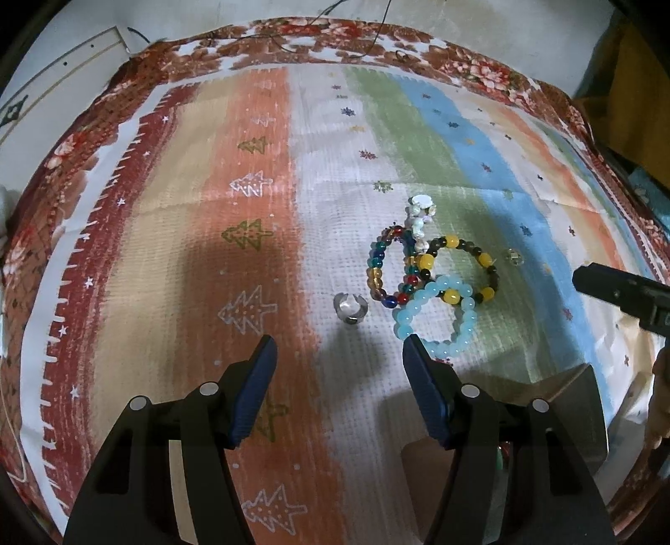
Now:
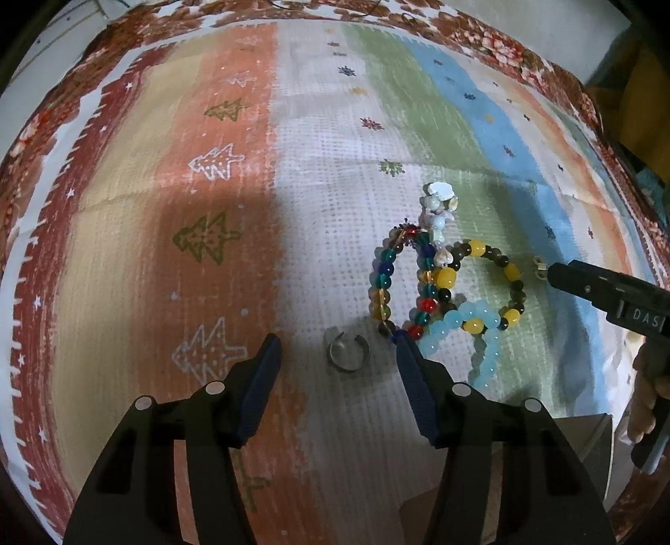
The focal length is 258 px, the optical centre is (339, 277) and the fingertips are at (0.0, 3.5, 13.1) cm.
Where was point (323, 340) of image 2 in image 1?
[333, 301]
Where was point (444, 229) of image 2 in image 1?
[424, 228]
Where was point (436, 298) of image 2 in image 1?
[419, 276]
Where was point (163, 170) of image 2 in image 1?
[208, 188]
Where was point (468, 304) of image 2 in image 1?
[443, 277]
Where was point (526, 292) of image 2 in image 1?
[500, 275]
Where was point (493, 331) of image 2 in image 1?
[468, 299]
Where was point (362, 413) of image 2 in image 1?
[363, 354]
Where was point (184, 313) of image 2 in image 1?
[229, 283]
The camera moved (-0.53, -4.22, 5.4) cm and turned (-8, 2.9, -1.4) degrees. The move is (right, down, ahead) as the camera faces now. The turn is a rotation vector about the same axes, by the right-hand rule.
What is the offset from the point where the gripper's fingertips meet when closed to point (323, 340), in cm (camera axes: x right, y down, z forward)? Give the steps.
Match in image 1: (333, 301)
Lens distortion: small
Corrected for the turn = (333, 301) rotated by (8, -2.9, 1.4) degrees = (320, 265)
Shift in y = 265 − 340 = -75 px
Pixels from centre = 265 − 277 = -12 px
Depth = (focal length × move down − pixels from centre × move ahead) / shift = (258 × (-4.22) − (-12) × 5.4) / (-75) = (-1088.76 − (-64.8)) / (-75) = -1023.96 / (-75) = 13.7 cm
Right of the camera = (x − centre x) × depth / focal length = (323 − 339) × 13.7 / 258 = -0.8 cm
Down from the camera = (y − centre y) × depth / focal length = (340 − 277) × 13.7 / 258 = 3.3 cm
From the fingertips = (right, down, depth) − fingertips = (-0.8, 3.3, 13.7) − (0.0, 3.5, 13.1) = (-0.8, -0.2, 0.6) cm
Would closing now pinch that exact spot? maybe
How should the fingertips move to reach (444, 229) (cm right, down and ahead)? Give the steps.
Match in image 1: (424, 228)
Lens distortion: small
Corrected for the turn = (424, 228) rotated by (8, -2.9, 1.4) degrees = (414, 193)
Shift in y = 193 − 229 = -36 px
Pixels from centre = 193 − 277 = -84 px
Depth = (focal length × move down − pixels from centre × move ahead) / shift = (258 × (-4.22) − (-84) × 5.4) / (-36) = (-1088.76 − (-453.6)) / (-36) = -635.16 / (-36) = 17.6 cm
Right of the camera ≈ 7.8 cm
Down from the camera ≈ -3.5 cm
From the fingertips = (right, down, depth) − fingertips = (7.8, -3.5, 17.6) − (0.0, 3.5, 13.1) = (7.8, -7.0, 4.5) cm
Would closing now pinch that exact spot? no
